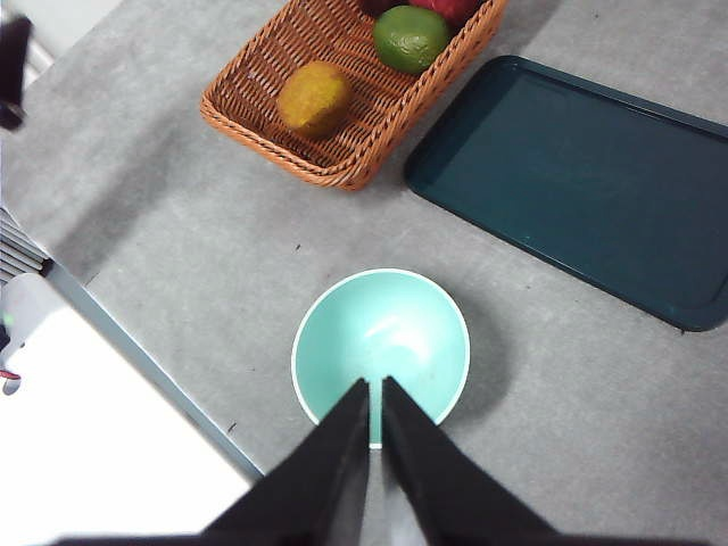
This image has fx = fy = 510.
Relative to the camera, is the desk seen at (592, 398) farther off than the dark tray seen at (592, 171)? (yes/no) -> No.
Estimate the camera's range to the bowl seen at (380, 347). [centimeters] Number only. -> 39.6
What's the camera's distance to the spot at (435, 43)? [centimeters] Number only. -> 44.5
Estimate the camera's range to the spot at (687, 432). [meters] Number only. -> 0.319
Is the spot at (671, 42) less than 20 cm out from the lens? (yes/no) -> No.
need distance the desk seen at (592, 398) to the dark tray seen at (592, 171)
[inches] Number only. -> 7.1
